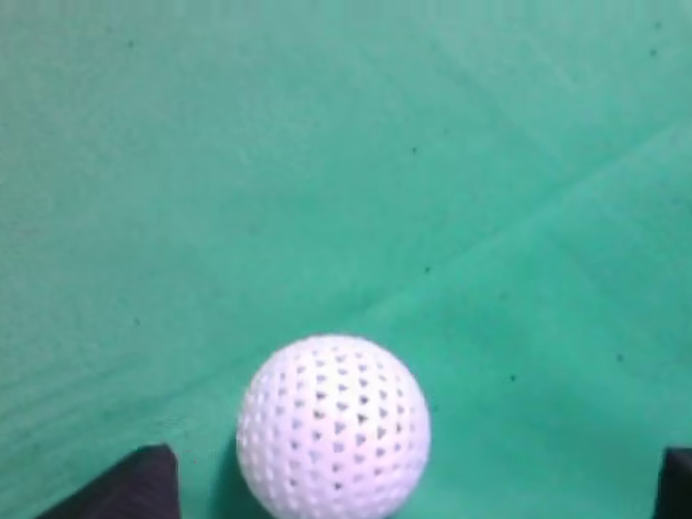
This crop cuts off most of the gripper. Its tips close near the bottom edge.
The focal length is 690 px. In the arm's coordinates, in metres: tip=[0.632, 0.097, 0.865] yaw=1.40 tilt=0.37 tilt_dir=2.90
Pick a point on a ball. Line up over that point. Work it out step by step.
Ball: pixel (334, 434)
Going straight down, the gripper lands at: (413, 445)
Offset right in the picture ≈ -0.016 m
Offset up in the picture ≈ 0.009 m
Picture right, in the arm's axes = (cos(yaw), sin(yaw)) = (cos(1.40), sin(1.40)) = (0.170, 0.985)
Picture up, in the arm's axes = (-sin(yaw), cos(yaw)) = (-0.985, 0.170)
Move = offset right × picture right + offset up × picture up = -0.016 × (0.170, 0.985) + 0.009 × (-0.985, 0.170) = (-0.012, -0.014) m
New position = tip + move = (0.632, 0.097) + (-0.012, -0.014) = (0.620, 0.083) m
Distance to move = √((-0.012)² + (-0.014)²) = 0.018 m
Already lined up (within 0.02 m)? 0.018 < 0.02, so yes
